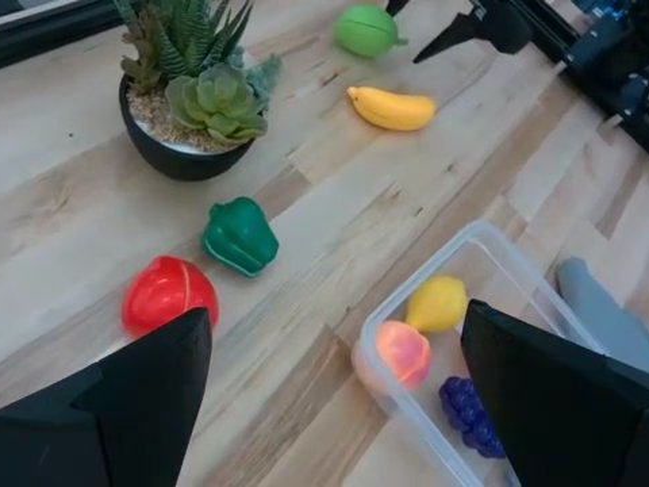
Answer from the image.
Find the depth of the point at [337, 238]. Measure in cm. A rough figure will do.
38cm
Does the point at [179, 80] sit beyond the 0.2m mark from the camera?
Yes
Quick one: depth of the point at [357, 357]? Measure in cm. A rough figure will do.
32cm
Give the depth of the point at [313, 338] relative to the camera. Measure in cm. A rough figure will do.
33cm
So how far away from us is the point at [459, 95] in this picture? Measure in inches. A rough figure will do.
21in
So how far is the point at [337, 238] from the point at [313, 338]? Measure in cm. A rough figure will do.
9cm
